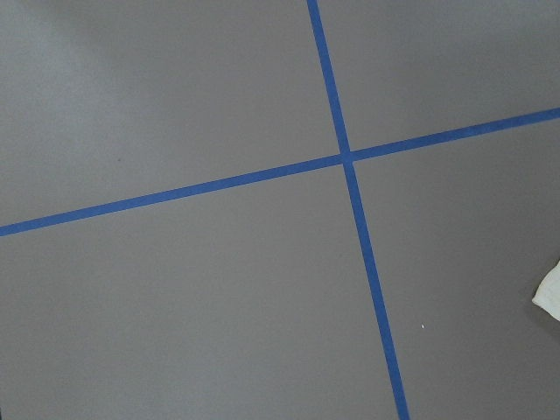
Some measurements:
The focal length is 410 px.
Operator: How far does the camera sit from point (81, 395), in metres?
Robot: About 0.413 metres.
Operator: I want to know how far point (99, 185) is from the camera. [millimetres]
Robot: About 426 millimetres.
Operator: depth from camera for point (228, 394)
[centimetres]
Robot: About 40.0 centimetres.
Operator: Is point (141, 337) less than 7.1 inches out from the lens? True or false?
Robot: False.
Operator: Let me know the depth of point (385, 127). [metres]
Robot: About 0.403 metres.
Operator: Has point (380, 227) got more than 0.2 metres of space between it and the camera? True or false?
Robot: True.
